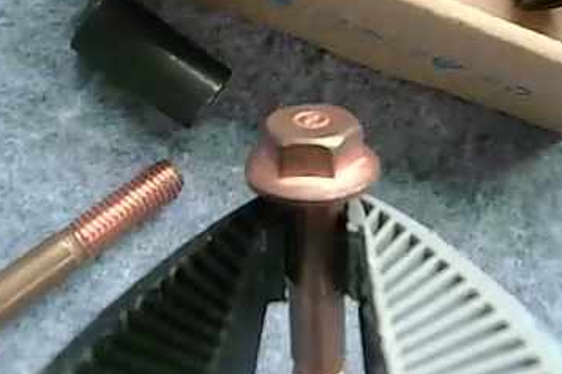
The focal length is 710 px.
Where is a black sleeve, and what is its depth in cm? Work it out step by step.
Location: (147, 57)
Edges: (84, 13), (209, 102)
Apparent span = √((209 - 84)² + (102 - 13)²) = 153 px
Physical span ≈ 3.4 cm
Depth = focal length × physical span / apparent span = 710 × 3.4 / 153 = 15.8 cm
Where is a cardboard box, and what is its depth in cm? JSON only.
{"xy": [381, 29], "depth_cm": 16.5}
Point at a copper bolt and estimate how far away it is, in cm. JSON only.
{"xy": [313, 158], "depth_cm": 10.7}
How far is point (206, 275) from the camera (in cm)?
10.4
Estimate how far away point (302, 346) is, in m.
0.12
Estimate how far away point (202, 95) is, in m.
0.17
